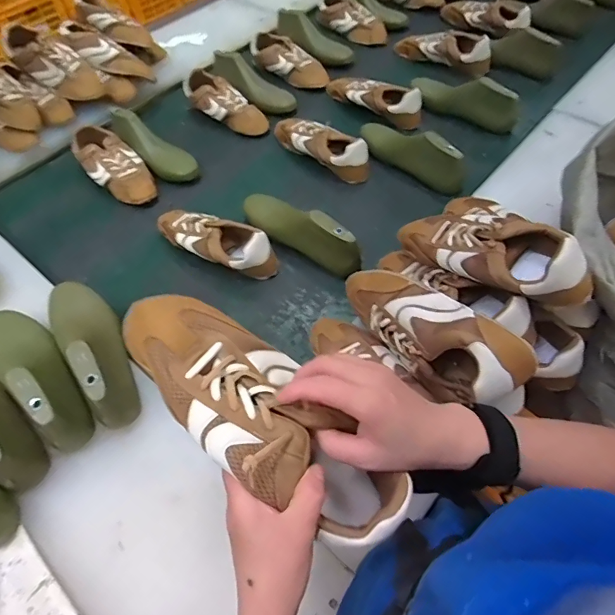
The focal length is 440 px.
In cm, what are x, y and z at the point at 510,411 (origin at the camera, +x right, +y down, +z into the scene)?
(25.0, 12.8, 54.5)

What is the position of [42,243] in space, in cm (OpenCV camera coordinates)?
(-53.9, -13.1, 90.3)

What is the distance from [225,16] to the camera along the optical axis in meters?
1.38

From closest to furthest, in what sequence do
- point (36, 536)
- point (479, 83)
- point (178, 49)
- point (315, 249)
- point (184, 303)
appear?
1. point (184, 303)
2. point (36, 536)
3. point (315, 249)
4. point (479, 83)
5. point (178, 49)

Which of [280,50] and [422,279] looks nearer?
[422,279]

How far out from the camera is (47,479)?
23.13 inches

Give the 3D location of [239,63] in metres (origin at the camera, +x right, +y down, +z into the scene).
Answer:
(-0.170, -0.610, 1.111)

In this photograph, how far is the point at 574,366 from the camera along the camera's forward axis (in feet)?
1.92

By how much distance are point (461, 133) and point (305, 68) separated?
446 millimetres

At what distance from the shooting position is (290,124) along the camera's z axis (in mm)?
1007

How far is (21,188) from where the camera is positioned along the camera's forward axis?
1018 mm

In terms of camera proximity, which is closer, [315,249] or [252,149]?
[315,249]

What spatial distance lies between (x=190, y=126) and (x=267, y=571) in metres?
1.09

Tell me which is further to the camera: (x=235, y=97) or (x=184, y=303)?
(x=235, y=97)

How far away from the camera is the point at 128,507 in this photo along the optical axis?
22.66 inches

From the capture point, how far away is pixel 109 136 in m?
0.98

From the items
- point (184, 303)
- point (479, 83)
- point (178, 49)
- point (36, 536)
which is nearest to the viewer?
point (184, 303)

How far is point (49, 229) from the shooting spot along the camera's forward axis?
0.92 m

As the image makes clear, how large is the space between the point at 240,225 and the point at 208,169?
271 millimetres

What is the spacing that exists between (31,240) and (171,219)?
0.31 meters

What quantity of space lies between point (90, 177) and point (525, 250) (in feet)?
2.89

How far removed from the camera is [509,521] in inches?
10.42

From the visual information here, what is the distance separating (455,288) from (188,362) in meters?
0.41
